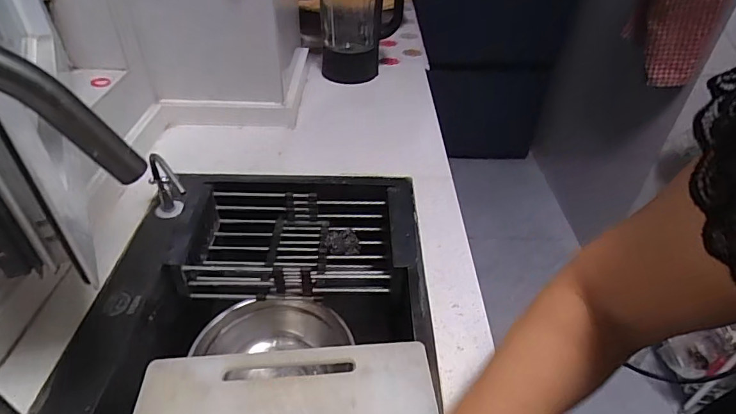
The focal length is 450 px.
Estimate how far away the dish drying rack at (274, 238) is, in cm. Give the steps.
Opposite edges: (181, 265), (391, 265)
Real size ≈ 36.3 cm
Size in pixels = 391 - 181 = 210 px
Distance = focal length · real size / size in pixels = 450 · 36.3 / 210 = 77.8 cm
